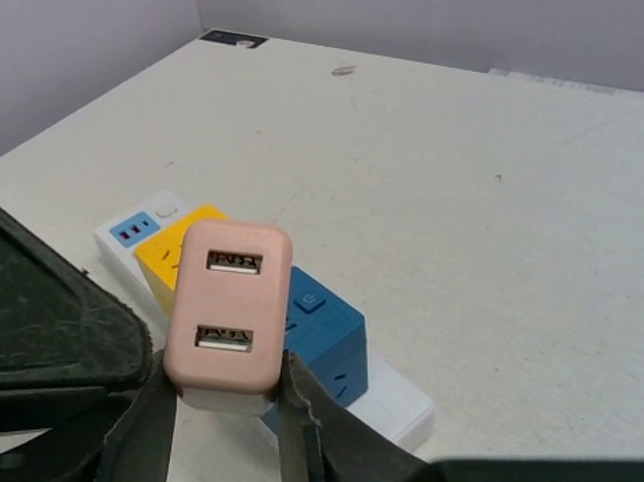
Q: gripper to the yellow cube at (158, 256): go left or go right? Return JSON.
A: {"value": "left"}
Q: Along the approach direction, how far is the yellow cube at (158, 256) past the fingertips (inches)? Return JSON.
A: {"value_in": 5.7}
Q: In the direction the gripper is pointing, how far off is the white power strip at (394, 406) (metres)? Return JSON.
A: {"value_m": 0.062}
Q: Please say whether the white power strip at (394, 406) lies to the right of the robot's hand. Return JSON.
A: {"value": true}
